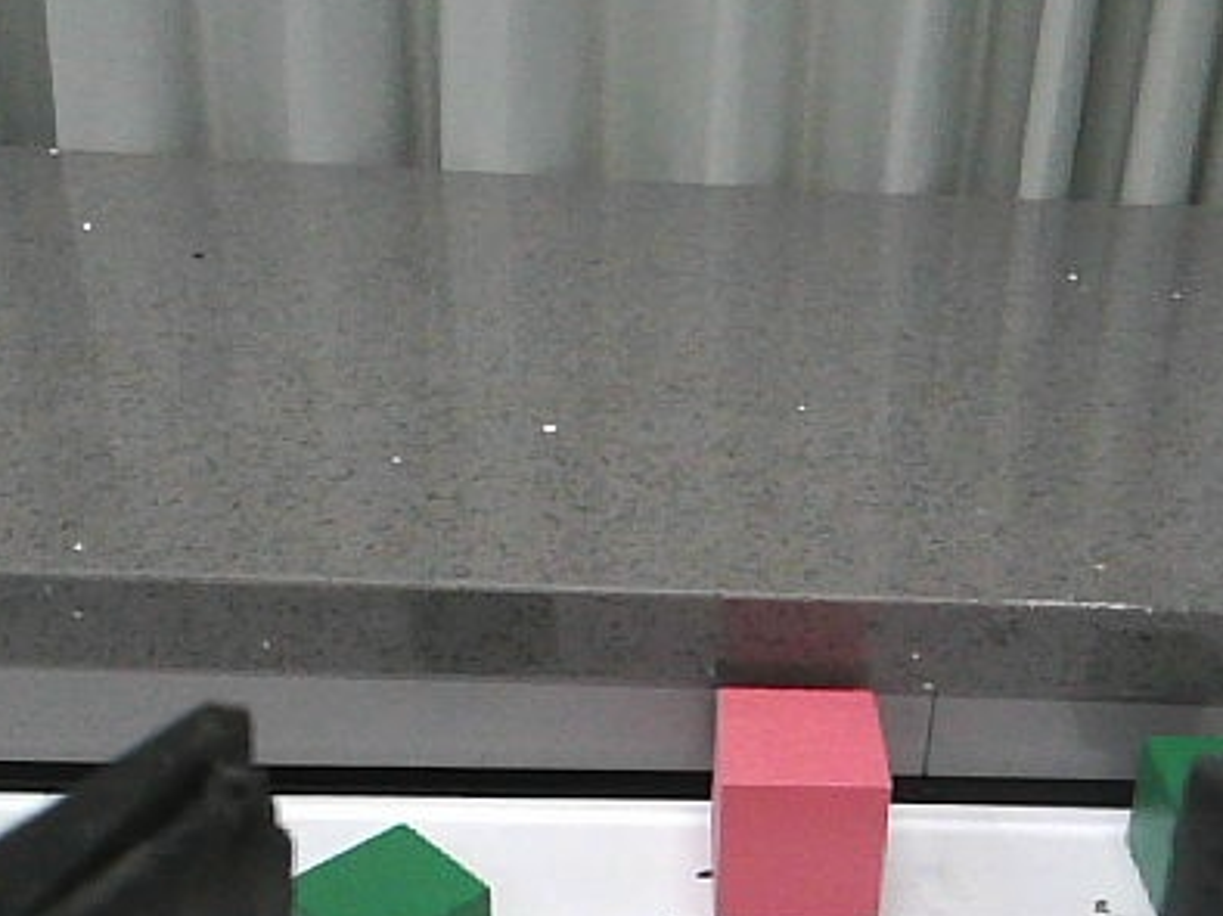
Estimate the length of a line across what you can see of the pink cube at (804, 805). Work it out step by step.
True span ≈ 5.9 cm
Edge pixels: (715, 805), (886, 805)
Span in pixels = 886 - 715 = 171 px
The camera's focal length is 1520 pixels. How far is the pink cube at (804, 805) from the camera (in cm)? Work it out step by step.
Depth = focal length × true span / span in pixels = 1520 × 5.9 / 171 = 52.4 cm
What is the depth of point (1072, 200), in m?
1.19
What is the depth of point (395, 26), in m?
1.12
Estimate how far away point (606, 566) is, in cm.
58.2
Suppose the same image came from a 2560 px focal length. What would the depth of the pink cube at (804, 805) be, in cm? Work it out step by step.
Depth = focal length × true span / span in pixels = 2560 × 5.9 / 171 = 88.3 cm
